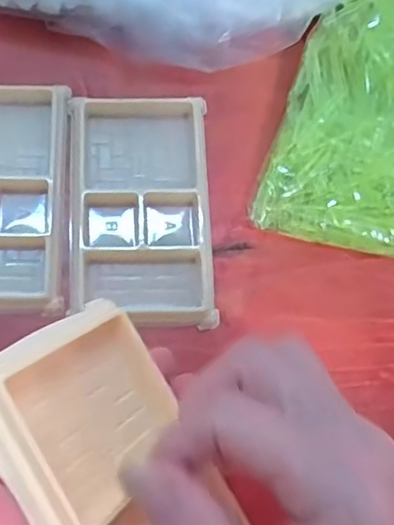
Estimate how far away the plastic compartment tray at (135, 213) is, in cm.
32.6
